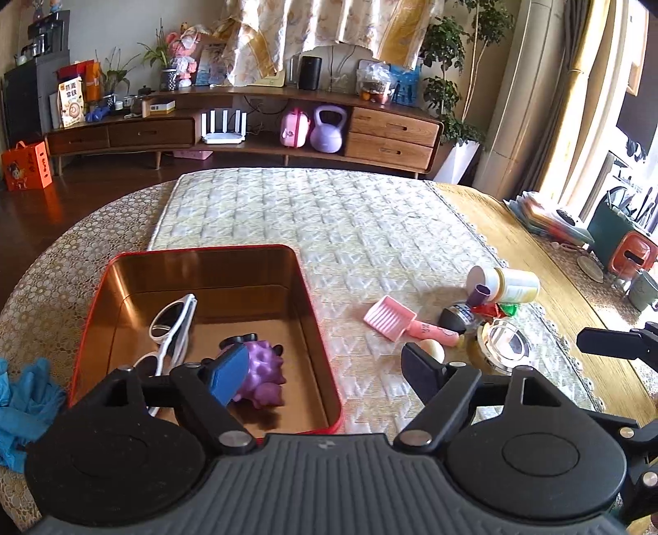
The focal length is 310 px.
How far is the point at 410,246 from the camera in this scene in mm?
441

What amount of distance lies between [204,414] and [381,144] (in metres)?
1.713

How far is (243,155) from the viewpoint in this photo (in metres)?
1.785

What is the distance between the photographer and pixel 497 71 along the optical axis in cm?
137.4

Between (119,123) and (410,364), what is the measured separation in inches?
75.99

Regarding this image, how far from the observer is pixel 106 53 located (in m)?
1.244

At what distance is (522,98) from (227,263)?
1897 millimetres

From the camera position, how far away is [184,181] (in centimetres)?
47.8

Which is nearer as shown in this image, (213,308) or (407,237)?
(213,308)

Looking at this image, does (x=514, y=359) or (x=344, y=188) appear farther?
(x=344, y=188)

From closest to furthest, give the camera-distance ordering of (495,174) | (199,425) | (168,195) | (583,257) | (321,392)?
(199,425) → (321,392) → (168,195) → (583,257) → (495,174)

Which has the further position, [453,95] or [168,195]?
[453,95]

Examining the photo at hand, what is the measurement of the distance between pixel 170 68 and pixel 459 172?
6.089ft

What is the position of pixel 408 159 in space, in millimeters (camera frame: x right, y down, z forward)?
(473, -653, 1634)

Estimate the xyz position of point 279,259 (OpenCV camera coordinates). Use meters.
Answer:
(-0.045, -0.014, 0.295)

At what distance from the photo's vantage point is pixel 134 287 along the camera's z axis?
0.271m

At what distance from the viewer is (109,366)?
0.213m

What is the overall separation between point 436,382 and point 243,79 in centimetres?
187.1

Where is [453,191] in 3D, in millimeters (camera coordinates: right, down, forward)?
(293, -191, 647)

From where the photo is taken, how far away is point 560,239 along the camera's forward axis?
0.571m

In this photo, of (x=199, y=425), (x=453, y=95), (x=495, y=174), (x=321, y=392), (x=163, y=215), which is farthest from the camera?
(x=495, y=174)

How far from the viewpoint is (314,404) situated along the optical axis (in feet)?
0.772

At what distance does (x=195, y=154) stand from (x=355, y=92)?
3.461 ft
